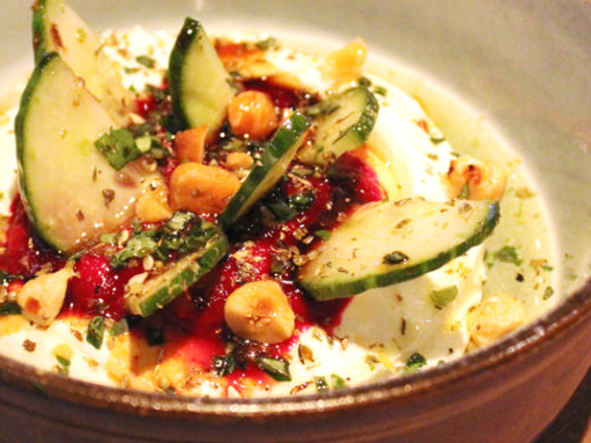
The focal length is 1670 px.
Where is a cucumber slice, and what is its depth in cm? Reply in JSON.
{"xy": [394, 245], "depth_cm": 31.4}
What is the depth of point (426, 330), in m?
0.330
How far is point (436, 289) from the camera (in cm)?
33.2
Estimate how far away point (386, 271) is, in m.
0.308
